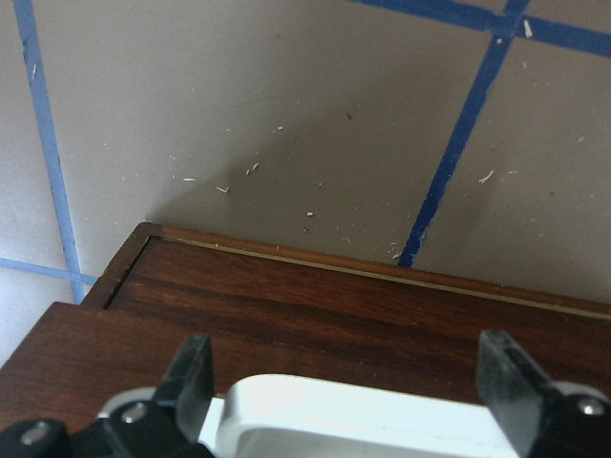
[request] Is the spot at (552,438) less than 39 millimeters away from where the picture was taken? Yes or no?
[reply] no
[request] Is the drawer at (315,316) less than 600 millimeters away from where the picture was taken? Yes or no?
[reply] yes
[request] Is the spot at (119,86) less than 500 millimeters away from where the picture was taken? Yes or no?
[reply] yes
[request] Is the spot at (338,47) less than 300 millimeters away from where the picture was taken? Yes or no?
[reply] yes
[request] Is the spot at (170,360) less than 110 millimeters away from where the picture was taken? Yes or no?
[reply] no
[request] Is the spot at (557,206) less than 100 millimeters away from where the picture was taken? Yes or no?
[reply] no
